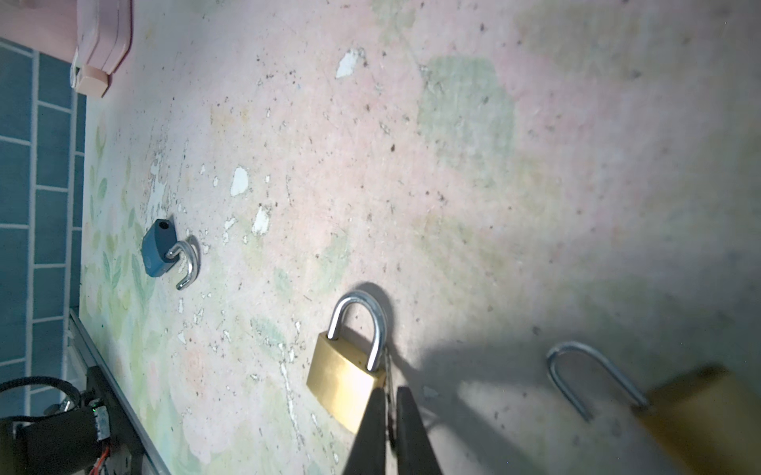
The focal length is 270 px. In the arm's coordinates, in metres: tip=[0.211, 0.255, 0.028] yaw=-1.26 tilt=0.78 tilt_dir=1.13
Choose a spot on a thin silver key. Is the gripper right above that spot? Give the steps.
Thin silver key: at (389, 370)
Spot straight below the gripper: (406, 384)
Error right in the picture ≈ -0.008 m
Error up in the picture ≈ 0.005 m
Picture right, in the arm's axes = (cos(yaw), sin(yaw)) = (cos(-1.26), sin(-1.26)) = (0.306, -0.952)
Picture up, in the arm's axes = (-sin(yaw), cos(yaw)) = (0.952, 0.306)
Move = error right × picture right + error up × picture up = -0.008 × (0.306, -0.952) + 0.005 × (0.952, 0.306) = (0.002, 0.009) m
Goal = tip + move = (0.211, 0.255) + (0.002, 0.009) = (0.213, 0.264) m
Length of the move = √(0.002² + 0.009²) = 0.009 m
Lined up (within 0.02 m)? 0.009 < 0.02, so yes
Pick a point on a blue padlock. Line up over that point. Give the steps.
Blue padlock: at (159, 252)
Spot straight below the gripper: (406, 384)
Error right in the picture ≈ -0.219 m
Error up in the picture ≈ 0.053 m
Picture right, in the arm's axes = (cos(yaw), sin(yaw)) = (cos(-1.26), sin(-1.26)) = (0.306, -0.952)
Picture up, in the arm's axes = (-sin(yaw), cos(yaw)) = (0.952, 0.306)
Move = error right × picture right + error up × picture up = -0.219 × (0.306, -0.952) + 0.053 × (0.952, 0.306) = (-0.017, 0.225) m
Goal = tip + move = (0.211, 0.255) + (-0.017, 0.225) = (0.194, 0.480) m
Length of the move = √((-0.017)² + 0.225²) = 0.226 m
Already lined up (within 0.02 m)? 0.226 ≥ 0.02, so no
